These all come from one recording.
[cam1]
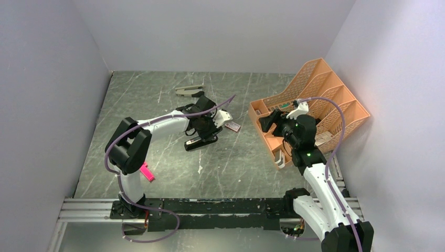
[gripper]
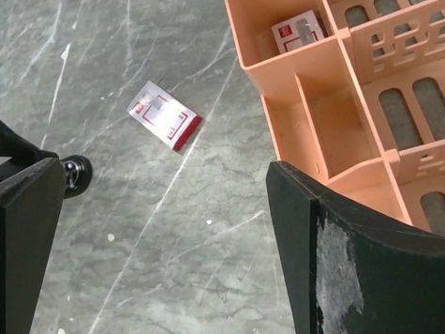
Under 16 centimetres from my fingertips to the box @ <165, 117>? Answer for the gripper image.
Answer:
Nope
